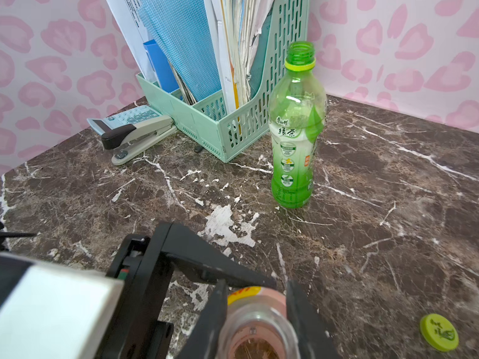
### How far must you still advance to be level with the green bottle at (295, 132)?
approximately 16.5 cm

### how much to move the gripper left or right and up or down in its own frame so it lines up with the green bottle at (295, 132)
4.2 cm right, 2.4 cm up

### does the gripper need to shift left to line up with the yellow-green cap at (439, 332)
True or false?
false

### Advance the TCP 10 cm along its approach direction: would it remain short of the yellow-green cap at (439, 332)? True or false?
false

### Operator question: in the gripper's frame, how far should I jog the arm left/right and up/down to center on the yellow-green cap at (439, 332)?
19.3 cm right, 15.0 cm down

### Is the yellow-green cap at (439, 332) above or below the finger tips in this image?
below

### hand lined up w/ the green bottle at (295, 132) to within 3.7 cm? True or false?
false

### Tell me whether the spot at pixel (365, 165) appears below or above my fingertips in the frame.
above

